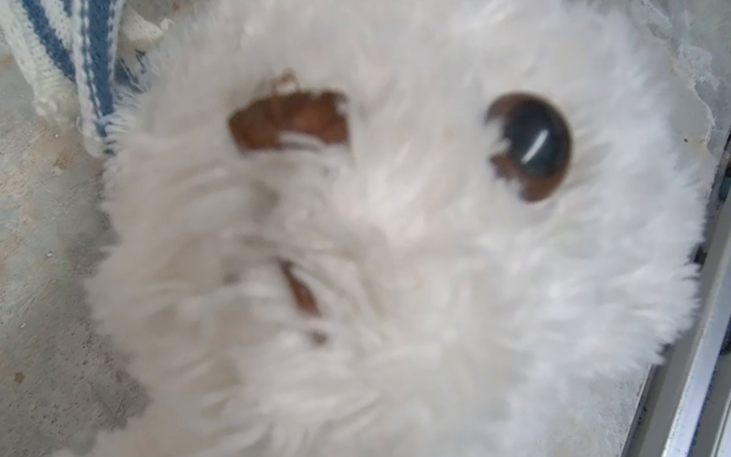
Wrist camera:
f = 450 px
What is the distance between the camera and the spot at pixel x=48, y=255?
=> Around 17.0 cm
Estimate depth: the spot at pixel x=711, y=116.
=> Around 25.6 cm
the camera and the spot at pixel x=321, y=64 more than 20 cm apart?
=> No
